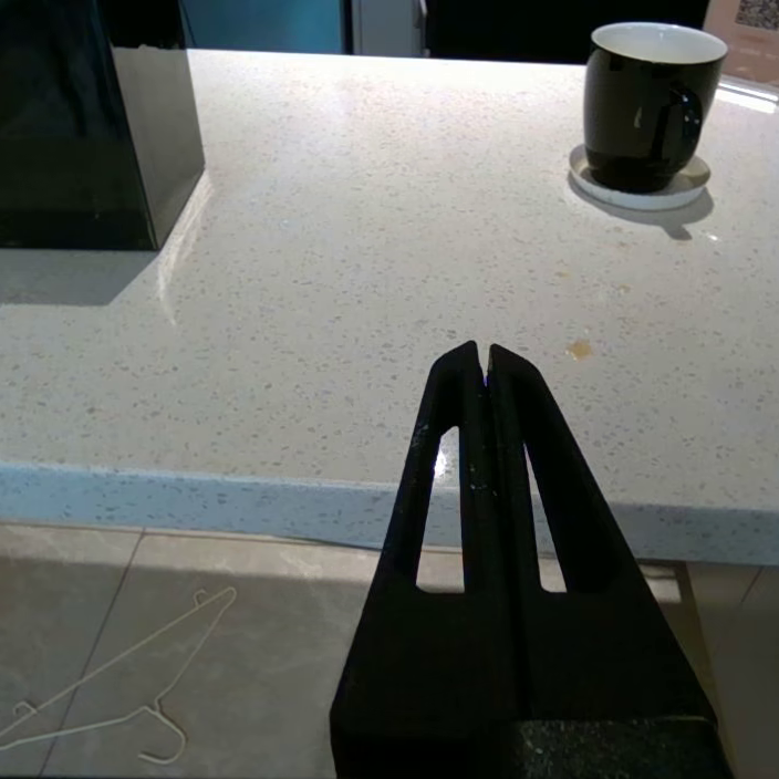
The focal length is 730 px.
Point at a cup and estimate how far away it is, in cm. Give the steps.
Location: (654, 62)
Opposite edges: (584, 96), (705, 118)
Apparent size = sqrt((705 - 584)**2 + (118 - 96)**2) = 123 px
True size ~ 8.5 cm
Depth = focal length * true size / apparent size = 730 * 8.5 / 123 = 50.4 cm
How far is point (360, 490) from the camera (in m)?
0.322
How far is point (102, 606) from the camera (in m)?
1.230
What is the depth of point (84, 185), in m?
0.433
